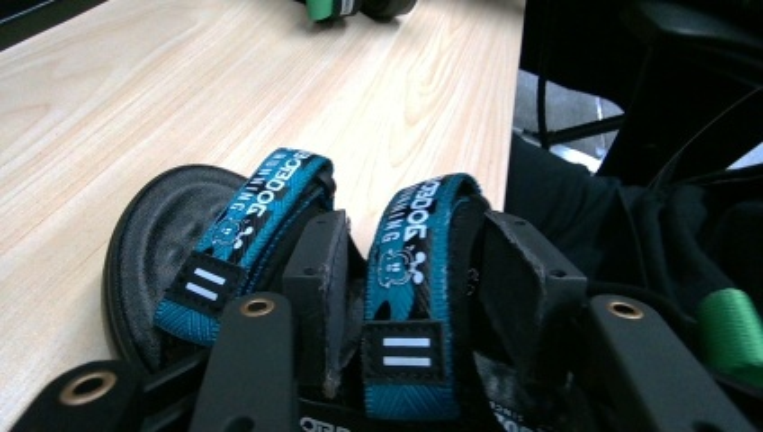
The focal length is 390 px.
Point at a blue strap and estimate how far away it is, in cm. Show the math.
Pixel: (290, 184)
Opposite edges: (169, 332), (321, 156)
Span in the image = sqrt((321 - 169)^2 + (332 - 156)^2) = 233 px
Real span ≈ 7.0 cm
Distance from the camera = focal length * real span / span in the image = 390 * 7.0 / 233 = 11.7 cm
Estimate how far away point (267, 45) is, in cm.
27.0
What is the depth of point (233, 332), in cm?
6.2
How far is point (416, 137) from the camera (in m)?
0.251
